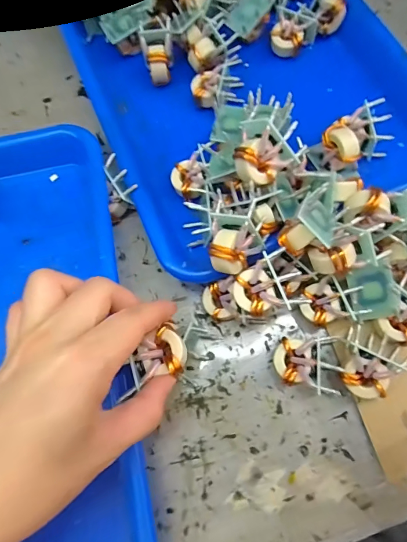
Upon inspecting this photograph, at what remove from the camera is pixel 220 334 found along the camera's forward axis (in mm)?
257

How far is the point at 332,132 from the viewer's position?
252 mm

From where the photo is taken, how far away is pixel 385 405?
0.238 meters

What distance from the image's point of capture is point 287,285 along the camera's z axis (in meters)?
0.249

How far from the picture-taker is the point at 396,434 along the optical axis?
9.19 inches

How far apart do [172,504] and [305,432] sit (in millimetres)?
97

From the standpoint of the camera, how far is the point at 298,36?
31.2 centimetres

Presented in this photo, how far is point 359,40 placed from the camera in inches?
12.22

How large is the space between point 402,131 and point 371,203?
0.121 meters

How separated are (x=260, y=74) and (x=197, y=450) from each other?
31.4cm

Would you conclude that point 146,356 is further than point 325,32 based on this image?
No

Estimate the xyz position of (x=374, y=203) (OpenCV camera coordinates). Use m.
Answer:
(0.104, -0.041, 0.218)

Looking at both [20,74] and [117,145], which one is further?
[20,74]

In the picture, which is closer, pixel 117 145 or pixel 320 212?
pixel 320 212

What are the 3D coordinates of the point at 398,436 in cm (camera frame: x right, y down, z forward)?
(12.7, 10.8, 23.3)

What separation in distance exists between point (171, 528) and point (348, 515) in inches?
4.36

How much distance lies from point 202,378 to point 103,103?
0.747 ft

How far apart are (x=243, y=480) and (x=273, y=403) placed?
5.1cm

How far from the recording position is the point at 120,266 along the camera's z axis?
0.275m

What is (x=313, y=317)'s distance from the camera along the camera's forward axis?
0.802 feet

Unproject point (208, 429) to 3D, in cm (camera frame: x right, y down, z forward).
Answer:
(0.3, 10.6, 23.9)

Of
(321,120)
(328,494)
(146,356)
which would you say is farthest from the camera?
(321,120)

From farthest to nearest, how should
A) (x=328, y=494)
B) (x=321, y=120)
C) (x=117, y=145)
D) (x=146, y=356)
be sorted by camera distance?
(x=321, y=120) > (x=117, y=145) > (x=328, y=494) > (x=146, y=356)
